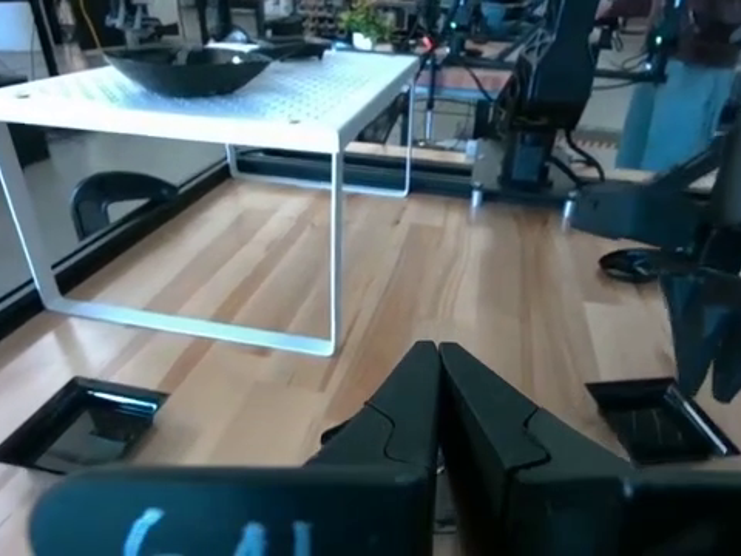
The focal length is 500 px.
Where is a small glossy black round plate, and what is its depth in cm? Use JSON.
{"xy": [176, 70], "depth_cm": 29.9}
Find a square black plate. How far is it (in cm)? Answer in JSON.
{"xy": [667, 433], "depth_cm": 29.4}
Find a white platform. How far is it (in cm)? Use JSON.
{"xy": [307, 105], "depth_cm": 31.4}
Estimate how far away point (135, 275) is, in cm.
42.3
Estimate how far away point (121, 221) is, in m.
0.470
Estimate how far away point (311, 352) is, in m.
0.347
